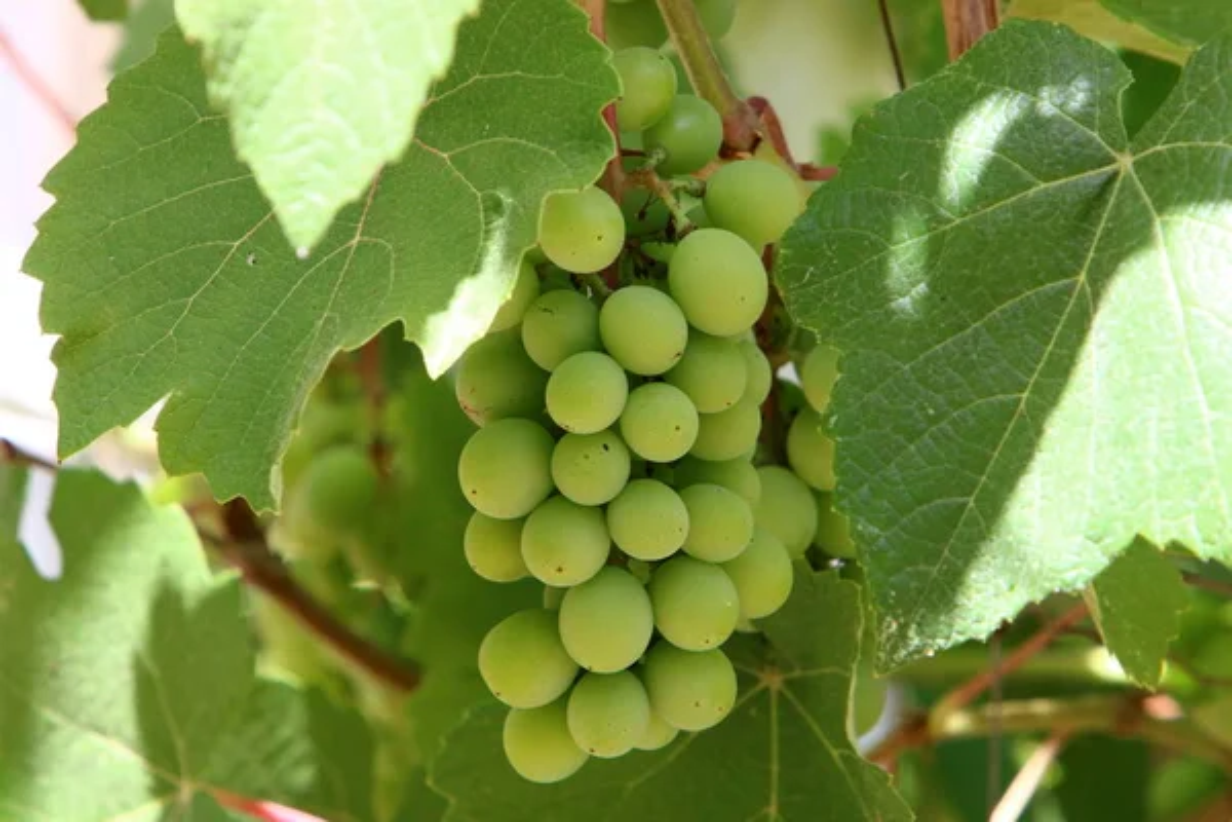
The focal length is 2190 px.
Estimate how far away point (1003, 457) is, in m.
0.340
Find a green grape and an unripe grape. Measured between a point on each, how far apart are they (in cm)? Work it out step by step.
Green grape: pixel (606, 621), depth ≈ 34.6 cm
Unripe grape: pixel (752, 200), depth ≈ 35.8 cm
Gap across the image ≈ 7.2 cm
Depth gap = 35.8 − 34.6 = 1.2 cm
Distance = √(gap across the image² + depth gap²) = √(7.2² + 1.2²) = 7.3 cm
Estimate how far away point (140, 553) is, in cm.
44.7
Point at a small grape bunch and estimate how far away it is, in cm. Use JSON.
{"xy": [629, 457], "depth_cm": 35.2}
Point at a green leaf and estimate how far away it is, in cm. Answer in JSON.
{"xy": [1140, 611], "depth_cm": 38.6}
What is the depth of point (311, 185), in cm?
27.6
